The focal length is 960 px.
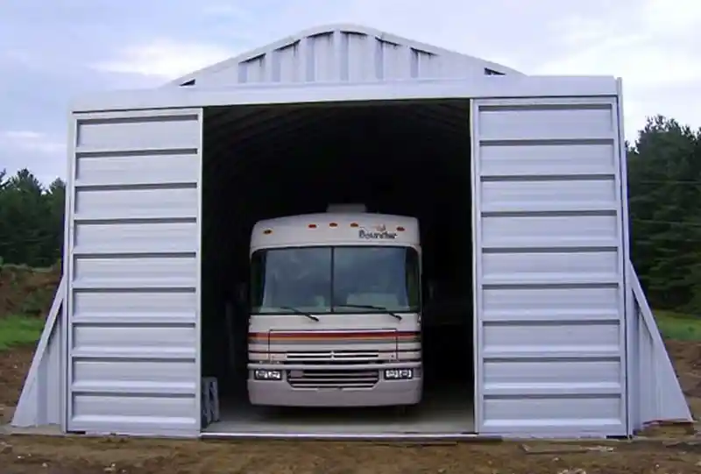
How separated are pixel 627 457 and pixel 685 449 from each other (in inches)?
36.3

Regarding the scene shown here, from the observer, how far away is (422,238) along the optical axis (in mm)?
15375

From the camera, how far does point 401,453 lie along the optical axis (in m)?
9.85

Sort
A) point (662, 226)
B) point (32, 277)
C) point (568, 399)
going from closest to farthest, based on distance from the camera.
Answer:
1. point (568, 399)
2. point (32, 277)
3. point (662, 226)

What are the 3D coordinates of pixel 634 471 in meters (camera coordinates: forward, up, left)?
(8.80, -2.16, -2.61)

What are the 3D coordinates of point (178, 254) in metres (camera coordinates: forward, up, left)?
(10.92, -0.20, 1.96)

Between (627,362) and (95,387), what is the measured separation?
5976 mm

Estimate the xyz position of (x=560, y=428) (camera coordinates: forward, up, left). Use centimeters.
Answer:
(1029, -205, -225)

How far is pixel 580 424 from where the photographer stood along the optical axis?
1030cm

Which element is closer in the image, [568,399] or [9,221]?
[568,399]

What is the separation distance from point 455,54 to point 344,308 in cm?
378

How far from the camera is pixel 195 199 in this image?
10.9 m

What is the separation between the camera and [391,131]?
14.4 metres

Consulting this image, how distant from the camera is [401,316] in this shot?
1139cm

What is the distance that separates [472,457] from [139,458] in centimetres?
333

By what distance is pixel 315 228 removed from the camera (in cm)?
1208

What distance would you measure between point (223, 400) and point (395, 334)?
11.8 feet

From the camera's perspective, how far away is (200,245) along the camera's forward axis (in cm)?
1088

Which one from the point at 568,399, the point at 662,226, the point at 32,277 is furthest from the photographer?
the point at 662,226

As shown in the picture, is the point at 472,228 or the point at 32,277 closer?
the point at 472,228

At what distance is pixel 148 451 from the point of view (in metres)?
10.0

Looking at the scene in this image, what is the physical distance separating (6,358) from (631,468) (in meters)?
16.9

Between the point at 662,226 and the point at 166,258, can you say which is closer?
the point at 166,258
